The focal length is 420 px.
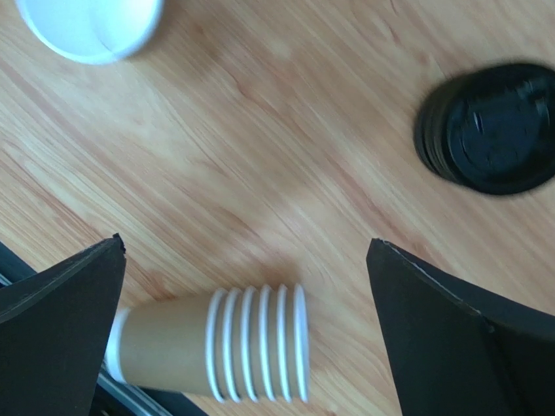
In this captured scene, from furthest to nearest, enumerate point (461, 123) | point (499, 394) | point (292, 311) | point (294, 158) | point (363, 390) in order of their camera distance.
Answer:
point (363, 390) → point (294, 158) → point (292, 311) → point (461, 123) → point (499, 394)

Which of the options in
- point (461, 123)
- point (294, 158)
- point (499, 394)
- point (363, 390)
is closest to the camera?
point (499, 394)

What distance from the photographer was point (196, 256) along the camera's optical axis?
0.378 m

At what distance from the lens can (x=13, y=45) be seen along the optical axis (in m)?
0.332

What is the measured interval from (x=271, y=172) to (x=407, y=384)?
262 millimetres

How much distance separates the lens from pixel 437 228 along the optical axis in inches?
15.04

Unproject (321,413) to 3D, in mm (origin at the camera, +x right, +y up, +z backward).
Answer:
(43, -201, -419)

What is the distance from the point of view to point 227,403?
16.24 inches

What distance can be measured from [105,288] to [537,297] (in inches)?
15.77

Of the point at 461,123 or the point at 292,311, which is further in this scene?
the point at 292,311

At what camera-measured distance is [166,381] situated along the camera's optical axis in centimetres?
32.4

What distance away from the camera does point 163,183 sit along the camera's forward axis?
14.28 inches

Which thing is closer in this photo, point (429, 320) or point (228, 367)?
point (429, 320)

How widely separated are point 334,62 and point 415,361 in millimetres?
284

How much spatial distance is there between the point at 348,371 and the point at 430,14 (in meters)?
0.323

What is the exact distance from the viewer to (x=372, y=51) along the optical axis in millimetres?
347

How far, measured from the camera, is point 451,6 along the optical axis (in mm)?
342

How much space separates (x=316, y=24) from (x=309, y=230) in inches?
6.77

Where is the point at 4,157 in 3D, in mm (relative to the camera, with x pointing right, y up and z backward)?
(-240, 44, -351)

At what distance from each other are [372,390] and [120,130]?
0.337 meters

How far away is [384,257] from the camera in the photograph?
13.6 cm

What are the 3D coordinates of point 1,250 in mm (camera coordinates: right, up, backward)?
(-256, -40, -373)

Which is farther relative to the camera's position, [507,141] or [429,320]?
[507,141]
